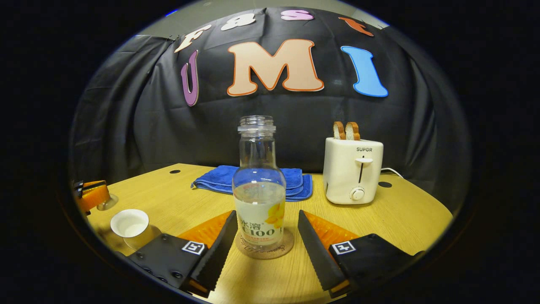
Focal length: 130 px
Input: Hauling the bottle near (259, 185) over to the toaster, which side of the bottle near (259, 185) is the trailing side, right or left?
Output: Left
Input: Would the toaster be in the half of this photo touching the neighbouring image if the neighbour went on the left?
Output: No
